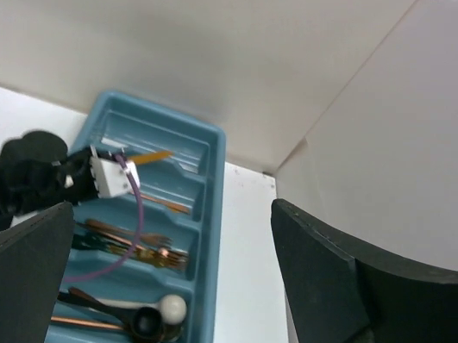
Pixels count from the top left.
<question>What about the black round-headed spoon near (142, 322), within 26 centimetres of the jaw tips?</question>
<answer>no</answer>
